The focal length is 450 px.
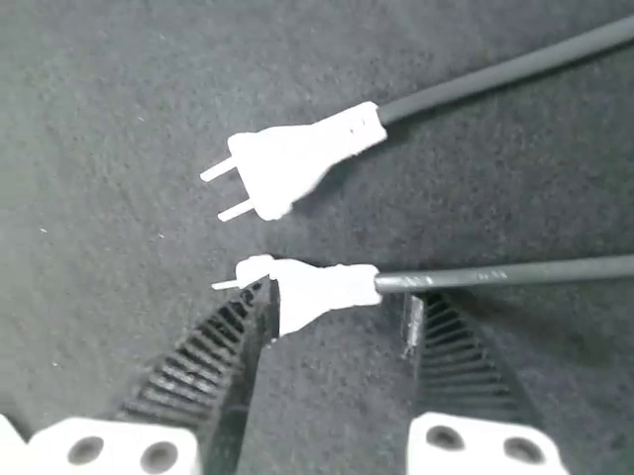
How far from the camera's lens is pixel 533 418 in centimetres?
8.2

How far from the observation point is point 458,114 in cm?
10.8

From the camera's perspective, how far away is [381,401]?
0.432 ft

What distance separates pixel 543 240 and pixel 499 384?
0.122ft

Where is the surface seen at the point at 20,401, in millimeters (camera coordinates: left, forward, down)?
(140, 216, 82)

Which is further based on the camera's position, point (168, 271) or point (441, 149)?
point (168, 271)

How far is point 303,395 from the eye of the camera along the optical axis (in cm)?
14.3

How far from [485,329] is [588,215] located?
3.6 centimetres

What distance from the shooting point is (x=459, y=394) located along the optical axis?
86mm

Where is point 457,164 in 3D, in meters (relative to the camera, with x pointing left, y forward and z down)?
(-0.036, 0.110, -0.016)

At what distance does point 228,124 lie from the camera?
13.6 centimetres

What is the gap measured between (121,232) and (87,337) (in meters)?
0.05

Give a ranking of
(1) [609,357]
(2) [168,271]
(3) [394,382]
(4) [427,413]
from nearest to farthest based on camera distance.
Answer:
(4) [427,413], (1) [609,357], (3) [394,382], (2) [168,271]

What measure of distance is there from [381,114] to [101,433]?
0.09 m

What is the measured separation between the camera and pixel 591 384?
0.11 metres

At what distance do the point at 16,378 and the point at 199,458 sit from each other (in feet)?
0.61

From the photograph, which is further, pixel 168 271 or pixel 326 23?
pixel 168 271

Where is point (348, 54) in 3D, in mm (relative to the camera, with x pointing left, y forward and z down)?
(-9, 117, -46)

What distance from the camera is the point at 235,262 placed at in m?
0.14

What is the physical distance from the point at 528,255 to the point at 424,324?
0.03m

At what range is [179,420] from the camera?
8.3 centimetres

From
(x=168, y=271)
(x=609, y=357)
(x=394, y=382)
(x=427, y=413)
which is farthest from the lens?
(x=168, y=271)

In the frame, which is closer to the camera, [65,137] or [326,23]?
[326,23]
